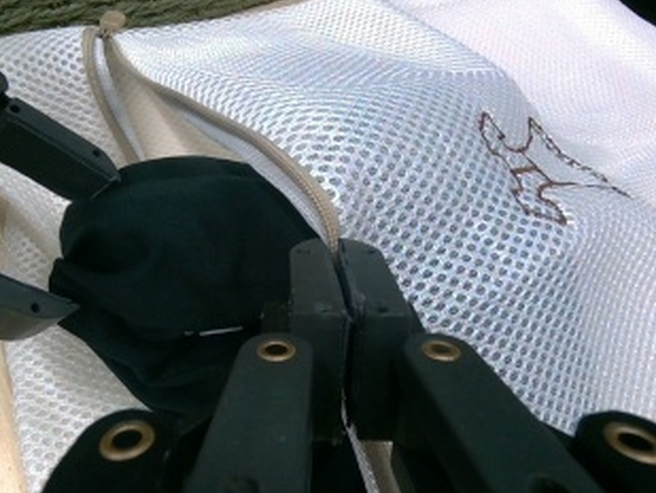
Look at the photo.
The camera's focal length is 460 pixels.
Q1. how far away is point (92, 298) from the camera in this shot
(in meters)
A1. about 0.135 meters

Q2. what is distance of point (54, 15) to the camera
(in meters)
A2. about 0.220 meters

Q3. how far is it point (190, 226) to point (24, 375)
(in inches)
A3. about 3.4 inches

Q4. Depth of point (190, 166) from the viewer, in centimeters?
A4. about 16.0 centimeters

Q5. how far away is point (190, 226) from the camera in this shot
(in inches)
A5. about 5.6 inches

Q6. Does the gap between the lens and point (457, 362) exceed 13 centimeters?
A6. no

